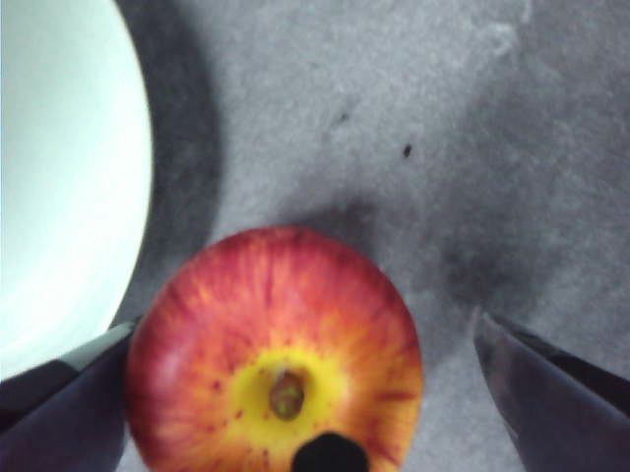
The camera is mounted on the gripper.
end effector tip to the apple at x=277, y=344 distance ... 45 mm
